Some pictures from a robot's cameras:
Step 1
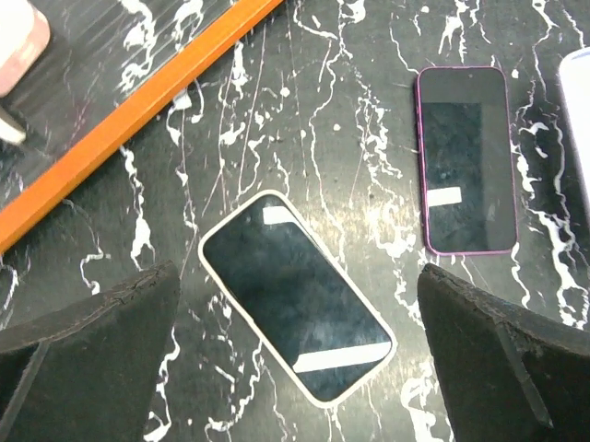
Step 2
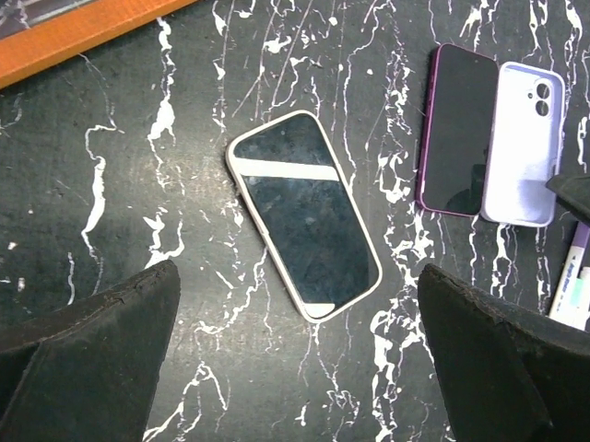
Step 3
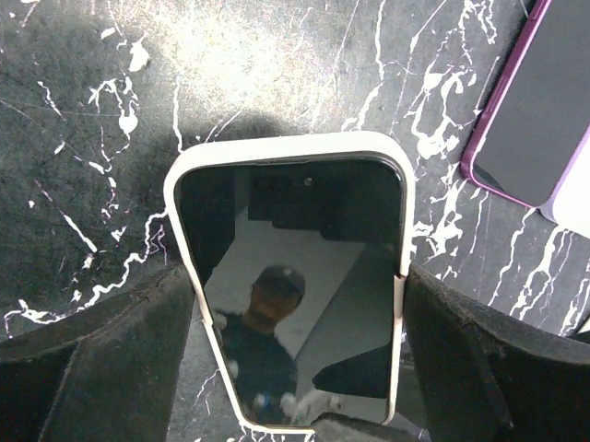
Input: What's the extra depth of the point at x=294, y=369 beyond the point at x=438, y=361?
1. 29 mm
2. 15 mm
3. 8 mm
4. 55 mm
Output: 4. 55 mm
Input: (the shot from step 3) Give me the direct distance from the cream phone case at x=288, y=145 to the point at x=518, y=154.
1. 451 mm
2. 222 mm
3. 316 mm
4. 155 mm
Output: 4. 155 mm
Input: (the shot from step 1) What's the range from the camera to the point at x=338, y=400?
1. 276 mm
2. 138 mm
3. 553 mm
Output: 1. 276 mm
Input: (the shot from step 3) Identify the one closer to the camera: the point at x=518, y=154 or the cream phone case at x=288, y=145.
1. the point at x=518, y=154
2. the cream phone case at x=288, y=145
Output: 2. the cream phone case at x=288, y=145
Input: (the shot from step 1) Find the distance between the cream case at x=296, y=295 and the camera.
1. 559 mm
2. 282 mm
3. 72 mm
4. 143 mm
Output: 2. 282 mm
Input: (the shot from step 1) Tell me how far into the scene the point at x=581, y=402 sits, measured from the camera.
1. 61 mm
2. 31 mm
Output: 1. 61 mm
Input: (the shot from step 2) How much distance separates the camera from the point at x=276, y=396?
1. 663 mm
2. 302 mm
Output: 2. 302 mm
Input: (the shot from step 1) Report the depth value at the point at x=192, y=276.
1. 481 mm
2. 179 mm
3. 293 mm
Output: 3. 293 mm
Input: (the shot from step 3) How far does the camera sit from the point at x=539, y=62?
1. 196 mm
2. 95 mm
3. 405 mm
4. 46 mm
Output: 1. 196 mm
